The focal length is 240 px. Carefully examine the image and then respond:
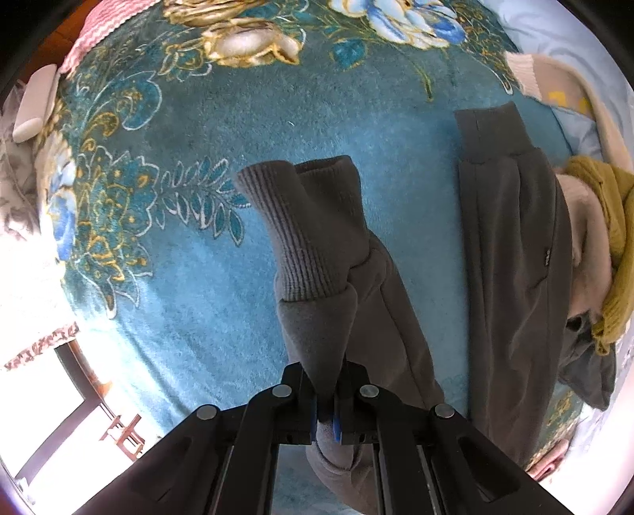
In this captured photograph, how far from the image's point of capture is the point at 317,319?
8.0 cm

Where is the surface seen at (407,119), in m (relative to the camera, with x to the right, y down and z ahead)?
(0.075, -0.137, 0.168)

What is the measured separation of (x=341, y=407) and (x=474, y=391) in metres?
0.227

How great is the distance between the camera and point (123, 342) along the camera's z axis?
6.84 inches

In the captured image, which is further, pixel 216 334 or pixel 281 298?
pixel 216 334

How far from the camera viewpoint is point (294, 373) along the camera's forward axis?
9.3cm

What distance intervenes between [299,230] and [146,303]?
0.179 m

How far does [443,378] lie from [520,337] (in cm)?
9.8

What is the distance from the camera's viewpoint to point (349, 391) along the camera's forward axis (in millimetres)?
84

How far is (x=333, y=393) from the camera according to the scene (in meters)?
0.088

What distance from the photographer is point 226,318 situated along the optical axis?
0.587ft

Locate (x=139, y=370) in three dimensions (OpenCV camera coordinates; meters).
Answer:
(-0.182, 0.092, 0.181)

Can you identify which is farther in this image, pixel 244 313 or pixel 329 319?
pixel 244 313

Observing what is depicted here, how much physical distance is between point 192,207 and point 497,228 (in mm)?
260

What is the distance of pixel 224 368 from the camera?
0.607 feet

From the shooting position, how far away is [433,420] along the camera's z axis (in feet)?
0.204

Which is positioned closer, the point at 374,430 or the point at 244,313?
the point at 374,430

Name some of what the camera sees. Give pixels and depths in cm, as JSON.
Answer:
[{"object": "teal flowered blanket", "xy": [190, 309], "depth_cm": 17.5}]
